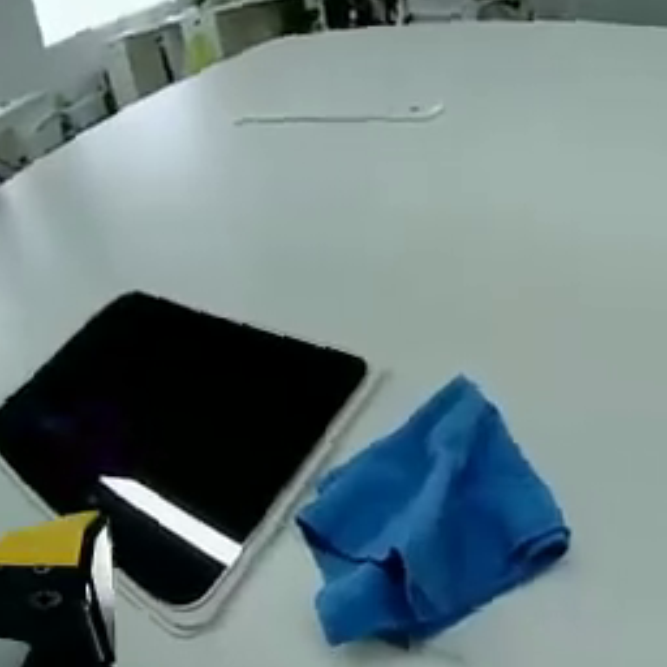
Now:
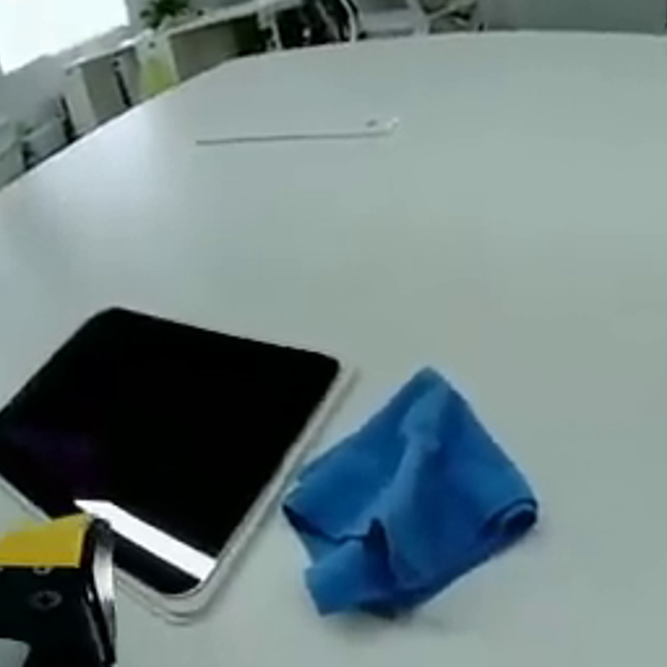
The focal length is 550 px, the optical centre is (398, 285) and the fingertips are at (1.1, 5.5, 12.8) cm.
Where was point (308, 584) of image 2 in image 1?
[319, 611]
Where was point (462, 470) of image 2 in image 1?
[491, 490]
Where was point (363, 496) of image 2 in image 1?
[385, 512]
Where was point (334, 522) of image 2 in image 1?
[352, 539]
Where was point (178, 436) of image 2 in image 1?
[194, 433]
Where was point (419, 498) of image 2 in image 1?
[443, 521]
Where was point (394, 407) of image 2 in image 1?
[423, 417]
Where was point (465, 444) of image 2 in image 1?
[495, 462]
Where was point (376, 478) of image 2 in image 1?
[400, 493]
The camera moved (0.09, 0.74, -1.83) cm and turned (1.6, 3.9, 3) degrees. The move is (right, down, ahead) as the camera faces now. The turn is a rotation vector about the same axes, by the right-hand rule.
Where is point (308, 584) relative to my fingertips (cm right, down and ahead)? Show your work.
Match in image 1: (319, 611)
Lens distortion: too large to triangulate
Estimated depth: about 17.6 cm
Right of the camera: about -3.2 cm
Down from the camera: about 10.8 cm
Offset = (right, down, depth) - fingertips = (-3.2, 10.8, 17.6) - (1.1, 5.5, 12.8) = (-4.3, 5.3, 4.8) cm
Between the fingers? no
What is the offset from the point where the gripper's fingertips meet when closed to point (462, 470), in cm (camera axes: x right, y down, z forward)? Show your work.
Match in image 1: (491, 490)
Lens distortion: too large to triangulate
Estimated depth: about 21.2 cm
Right of the camera: about 2.6 cm
Down from the camera: about 7.4 cm
Offset = (right, down, depth) - fingertips = (2.6, 7.4, 21.2) - (1.1, 5.5, 12.8) = (1.5, 1.9, 8.4) cm
Between the fingers? no
